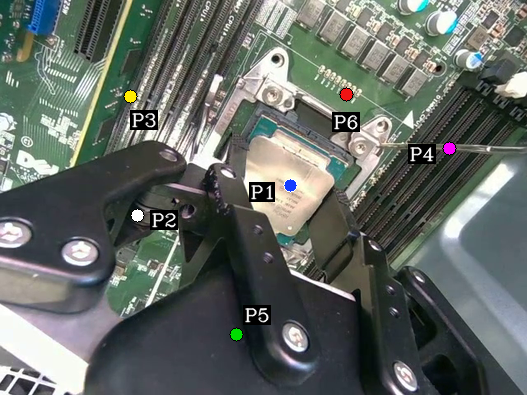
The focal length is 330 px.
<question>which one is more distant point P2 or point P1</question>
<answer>Point P1 is more distant.</answer>
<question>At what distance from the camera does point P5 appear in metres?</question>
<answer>Approximately 0.066 m.</answer>
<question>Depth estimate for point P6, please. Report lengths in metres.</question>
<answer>Its depth is about 0.143 m.</answer>
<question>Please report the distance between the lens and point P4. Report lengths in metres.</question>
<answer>0.147 m from the camera.</answer>
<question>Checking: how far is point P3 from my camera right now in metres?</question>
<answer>0.140 m.</answer>
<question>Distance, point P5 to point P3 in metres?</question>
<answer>The distance is about 0.115 m.</answer>
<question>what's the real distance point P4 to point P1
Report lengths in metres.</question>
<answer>~0.074 m</answer>
